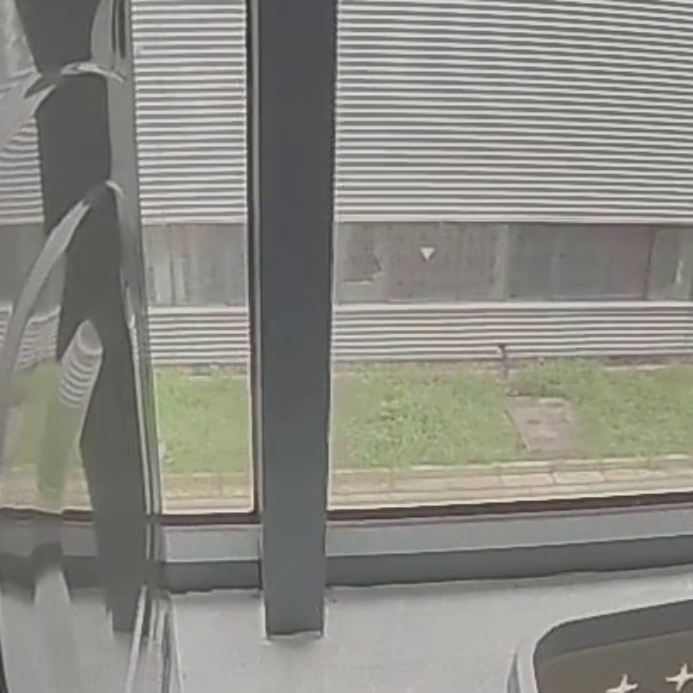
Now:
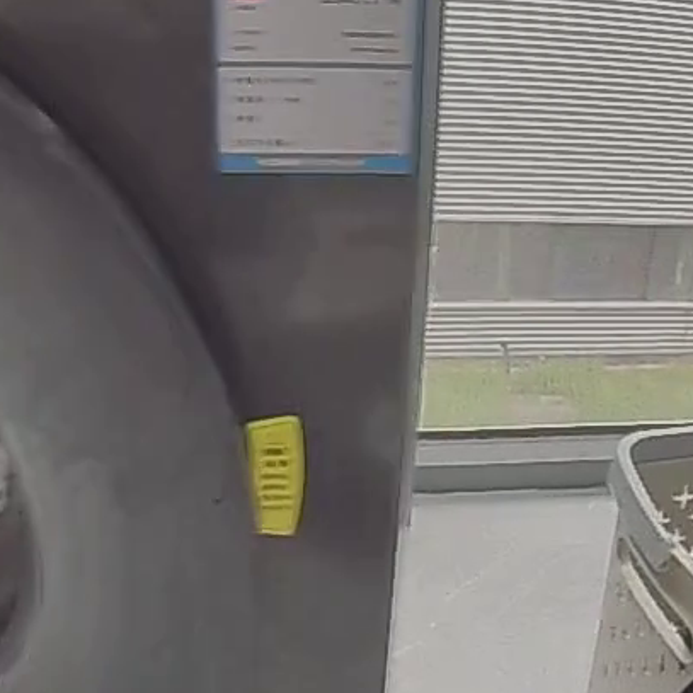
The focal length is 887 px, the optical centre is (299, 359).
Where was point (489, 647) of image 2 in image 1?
out of view
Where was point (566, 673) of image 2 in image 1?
out of view
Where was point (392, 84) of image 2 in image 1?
out of view
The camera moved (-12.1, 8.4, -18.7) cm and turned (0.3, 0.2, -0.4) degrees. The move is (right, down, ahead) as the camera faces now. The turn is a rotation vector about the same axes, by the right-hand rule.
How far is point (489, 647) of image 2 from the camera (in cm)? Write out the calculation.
In image 1: out of view, so can't triangulate
Estimated depth ≈ 93.0 cm
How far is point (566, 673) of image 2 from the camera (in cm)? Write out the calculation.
In image 1: out of view, so can't triangulate
Estimated depth ≈ 89.2 cm
